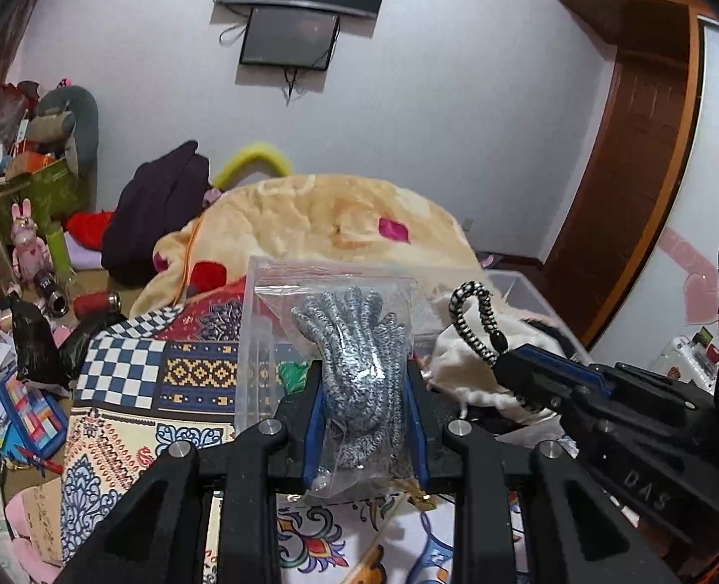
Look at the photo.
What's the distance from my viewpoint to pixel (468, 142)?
1501 mm
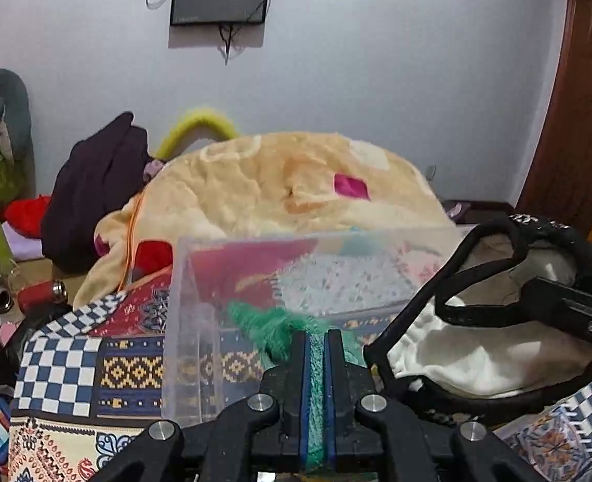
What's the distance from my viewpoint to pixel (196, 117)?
1333 mm
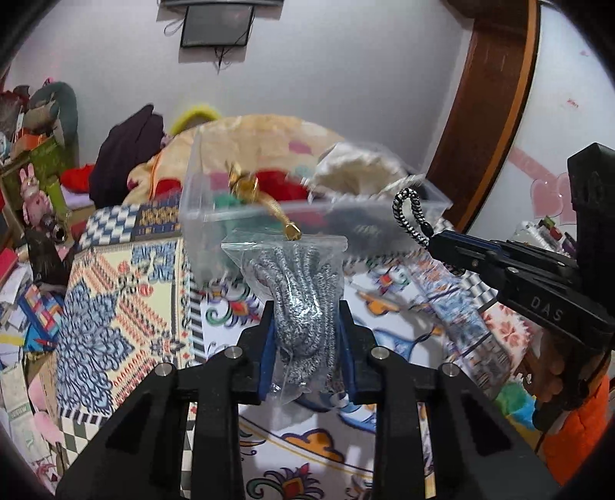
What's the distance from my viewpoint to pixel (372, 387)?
64 mm
